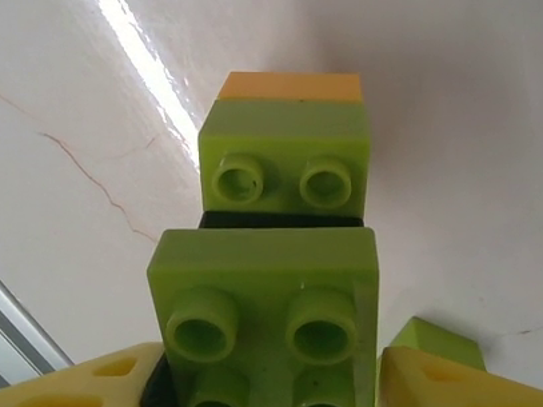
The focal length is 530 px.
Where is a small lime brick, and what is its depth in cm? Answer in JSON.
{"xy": [283, 159], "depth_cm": 9.7}
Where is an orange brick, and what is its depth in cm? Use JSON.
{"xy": [291, 88], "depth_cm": 12.0}
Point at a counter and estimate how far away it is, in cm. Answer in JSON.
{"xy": [488, 19], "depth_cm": 15.5}
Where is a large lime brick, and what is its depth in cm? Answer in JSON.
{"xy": [271, 366], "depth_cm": 8.2}
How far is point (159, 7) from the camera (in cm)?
16.3
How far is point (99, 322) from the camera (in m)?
0.232
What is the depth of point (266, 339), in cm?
8.0
